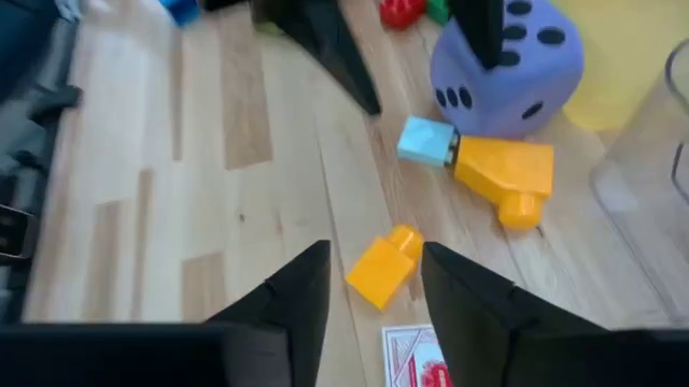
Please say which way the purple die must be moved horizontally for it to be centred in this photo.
Left
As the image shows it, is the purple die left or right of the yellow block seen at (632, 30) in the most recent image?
Left
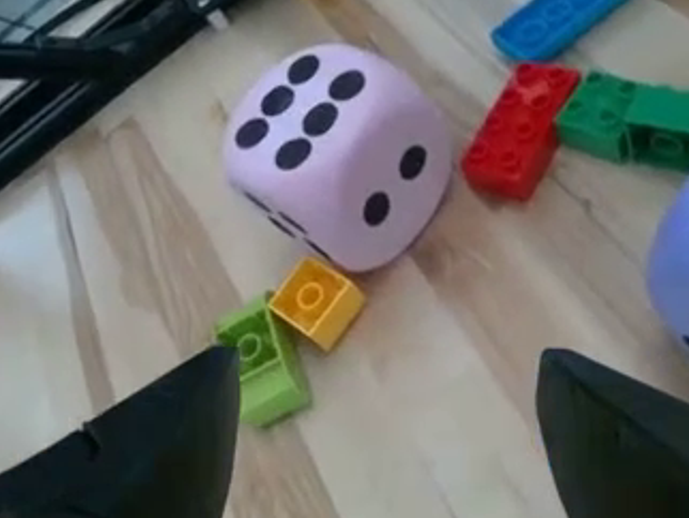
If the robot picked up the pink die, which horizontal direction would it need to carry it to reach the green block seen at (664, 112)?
Right
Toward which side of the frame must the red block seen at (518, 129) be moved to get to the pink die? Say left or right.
Left
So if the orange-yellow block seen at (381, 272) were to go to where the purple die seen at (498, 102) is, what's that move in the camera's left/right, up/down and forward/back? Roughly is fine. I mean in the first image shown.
8cm right; 11cm up; 0cm back
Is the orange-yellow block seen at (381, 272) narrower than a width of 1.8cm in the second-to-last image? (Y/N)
N
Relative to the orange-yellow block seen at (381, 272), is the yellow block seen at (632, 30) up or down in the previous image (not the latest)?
Up
